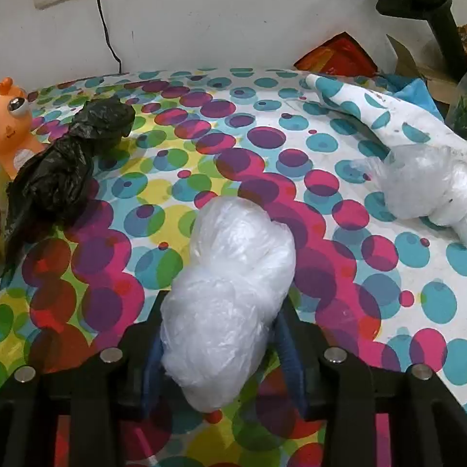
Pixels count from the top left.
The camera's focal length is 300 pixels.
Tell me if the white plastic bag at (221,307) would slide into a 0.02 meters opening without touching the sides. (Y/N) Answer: N
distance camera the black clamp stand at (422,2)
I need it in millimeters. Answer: ~163 millimeters
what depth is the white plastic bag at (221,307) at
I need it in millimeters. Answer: ~87 millimeters
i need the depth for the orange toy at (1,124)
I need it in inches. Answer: ~6.3 inches
